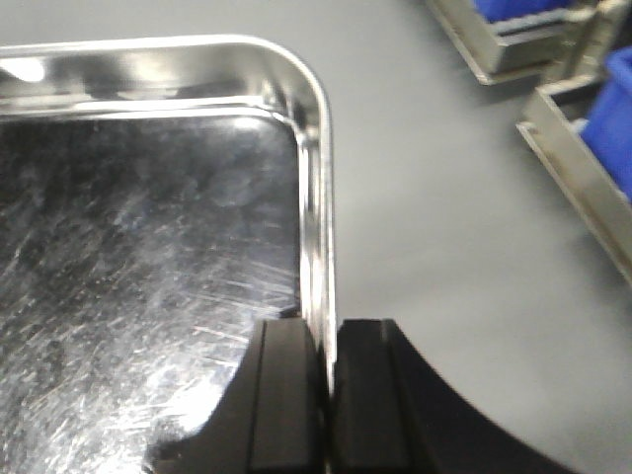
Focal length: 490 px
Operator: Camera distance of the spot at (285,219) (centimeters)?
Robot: 16.3 cm
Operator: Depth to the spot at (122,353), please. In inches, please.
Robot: 5.9 in
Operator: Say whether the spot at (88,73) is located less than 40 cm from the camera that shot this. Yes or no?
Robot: Yes
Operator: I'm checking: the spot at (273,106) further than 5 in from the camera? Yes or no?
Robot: Yes
